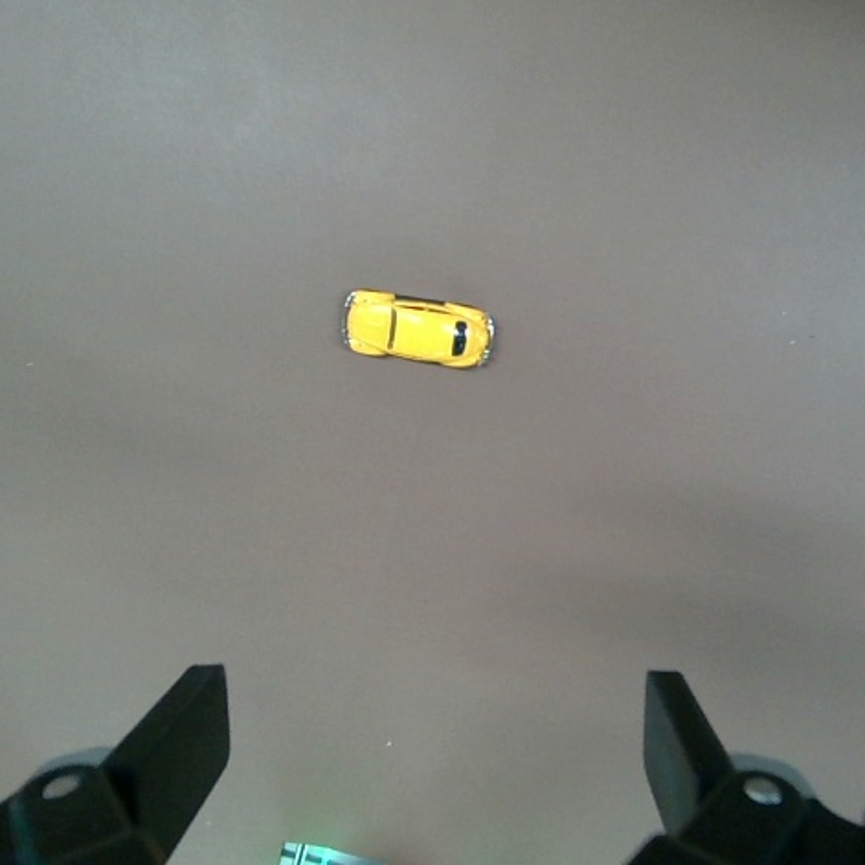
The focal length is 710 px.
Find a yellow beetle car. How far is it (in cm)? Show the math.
Pixel: (384, 324)
Edges: (344, 319), (492, 339)
Span in the image = √((492 − 344)² + (339 − 319)²) = 149 px
Real span ≈ 11.0 cm
Depth = focal length × real span ÷ span in the image = 710 × 11.0 ÷ 149 = 52.4 cm
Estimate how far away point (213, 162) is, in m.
0.526
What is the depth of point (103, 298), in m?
0.549
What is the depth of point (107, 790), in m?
0.110
